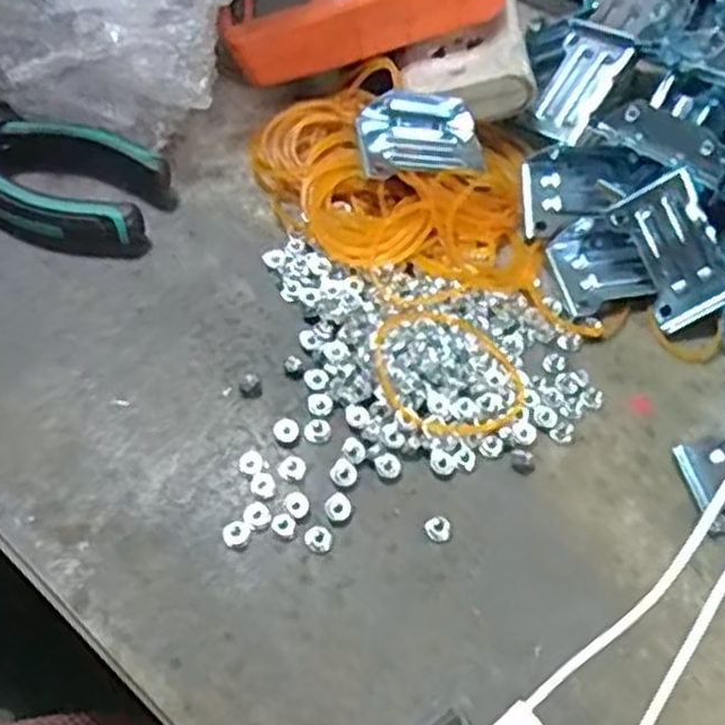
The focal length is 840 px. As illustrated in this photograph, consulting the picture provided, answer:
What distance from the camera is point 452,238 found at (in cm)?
35.6

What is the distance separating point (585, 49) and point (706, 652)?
0.274 m

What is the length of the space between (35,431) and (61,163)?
4.97 inches

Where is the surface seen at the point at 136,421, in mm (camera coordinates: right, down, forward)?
(-85, 22, 316)

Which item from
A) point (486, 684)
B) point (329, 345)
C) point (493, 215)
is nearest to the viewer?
point (486, 684)

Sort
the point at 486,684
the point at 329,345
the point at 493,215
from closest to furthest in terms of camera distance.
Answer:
the point at 486,684
the point at 329,345
the point at 493,215

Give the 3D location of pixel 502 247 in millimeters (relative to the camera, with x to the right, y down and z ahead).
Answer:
(61, -50, 366)

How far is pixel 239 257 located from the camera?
0.357 meters

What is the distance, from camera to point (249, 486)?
30.3 centimetres

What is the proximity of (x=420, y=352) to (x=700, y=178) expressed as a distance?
0.145 meters

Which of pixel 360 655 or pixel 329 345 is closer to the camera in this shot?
pixel 360 655

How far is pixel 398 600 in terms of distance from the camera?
0.292 metres

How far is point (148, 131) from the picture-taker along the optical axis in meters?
0.376

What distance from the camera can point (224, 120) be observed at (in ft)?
1.301

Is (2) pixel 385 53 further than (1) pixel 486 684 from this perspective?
Yes

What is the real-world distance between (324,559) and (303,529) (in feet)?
0.041

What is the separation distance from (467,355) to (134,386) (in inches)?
5.16

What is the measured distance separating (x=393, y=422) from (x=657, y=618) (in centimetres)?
11.4

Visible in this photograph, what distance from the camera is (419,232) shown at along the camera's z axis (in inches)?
13.86

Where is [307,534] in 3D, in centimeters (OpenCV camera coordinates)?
(-2.0, 6.0, 29.7)

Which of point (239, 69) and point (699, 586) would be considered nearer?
point (699, 586)

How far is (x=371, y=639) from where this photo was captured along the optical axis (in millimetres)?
285

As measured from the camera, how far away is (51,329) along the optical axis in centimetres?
33.5
